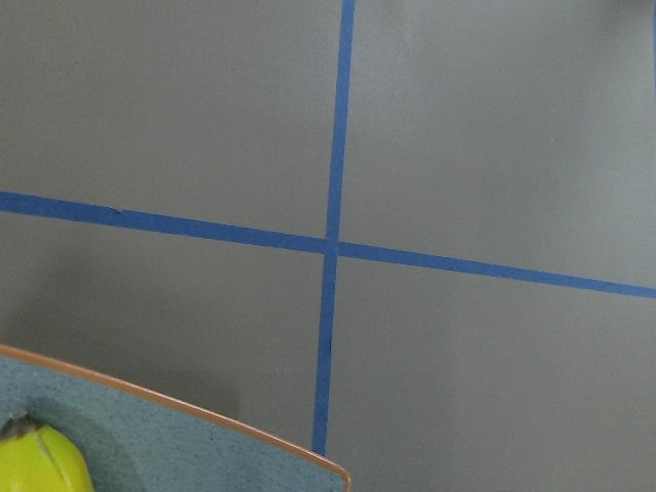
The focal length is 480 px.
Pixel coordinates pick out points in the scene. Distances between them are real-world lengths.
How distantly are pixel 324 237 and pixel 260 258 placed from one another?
48 millimetres

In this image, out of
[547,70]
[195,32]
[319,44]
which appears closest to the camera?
[195,32]

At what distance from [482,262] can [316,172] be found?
6.28 inches

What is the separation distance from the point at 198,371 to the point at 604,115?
1.492ft

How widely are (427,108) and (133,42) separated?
0.215 m

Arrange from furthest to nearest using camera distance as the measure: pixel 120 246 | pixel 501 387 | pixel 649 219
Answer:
1. pixel 649 219
2. pixel 501 387
3. pixel 120 246

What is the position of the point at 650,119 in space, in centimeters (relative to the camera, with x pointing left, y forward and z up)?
(-35.1, 51.5, 14.0)

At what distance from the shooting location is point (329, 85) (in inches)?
13.17

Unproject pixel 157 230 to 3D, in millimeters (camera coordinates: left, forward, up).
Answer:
(98, 273, 10)

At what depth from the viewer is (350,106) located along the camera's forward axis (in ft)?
1.117

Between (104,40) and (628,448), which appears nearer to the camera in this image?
(104,40)

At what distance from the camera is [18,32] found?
251mm

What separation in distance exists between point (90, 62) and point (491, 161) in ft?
0.994

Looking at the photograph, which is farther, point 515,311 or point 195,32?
point 515,311

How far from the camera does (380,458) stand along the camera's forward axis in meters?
0.326

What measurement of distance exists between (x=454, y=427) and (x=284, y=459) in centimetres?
17.3

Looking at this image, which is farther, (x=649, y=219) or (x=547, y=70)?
(x=649, y=219)

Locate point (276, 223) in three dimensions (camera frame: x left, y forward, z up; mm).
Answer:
(33, 307, 16)

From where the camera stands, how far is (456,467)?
35.5 centimetres

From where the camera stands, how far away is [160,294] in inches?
10.68

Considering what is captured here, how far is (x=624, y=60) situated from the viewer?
50.3cm

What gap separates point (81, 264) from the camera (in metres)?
0.254

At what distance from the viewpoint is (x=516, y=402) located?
15.29 inches
